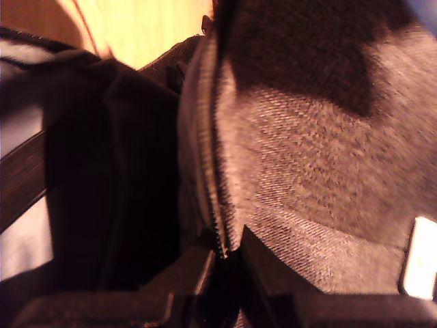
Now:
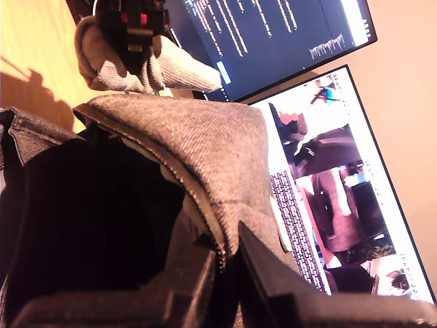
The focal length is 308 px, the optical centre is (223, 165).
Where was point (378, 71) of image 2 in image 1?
out of view
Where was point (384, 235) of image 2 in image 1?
out of view
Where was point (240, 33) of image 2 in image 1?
out of view
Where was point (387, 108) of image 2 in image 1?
out of view
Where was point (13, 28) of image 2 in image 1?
out of view
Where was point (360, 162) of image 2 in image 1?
out of view
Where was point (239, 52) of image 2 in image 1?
out of view
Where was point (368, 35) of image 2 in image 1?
out of view
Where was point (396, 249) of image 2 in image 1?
out of view
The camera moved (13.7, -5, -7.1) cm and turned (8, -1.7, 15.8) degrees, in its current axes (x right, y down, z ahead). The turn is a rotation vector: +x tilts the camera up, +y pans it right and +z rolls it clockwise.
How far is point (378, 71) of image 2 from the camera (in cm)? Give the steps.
Match in image 1: out of view, so can't triangulate
Depth ≈ 63.3 cm
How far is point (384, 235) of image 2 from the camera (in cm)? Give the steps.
Match in image 1: out of view, so can't triangulate
Depth ≈ 55.6 cm
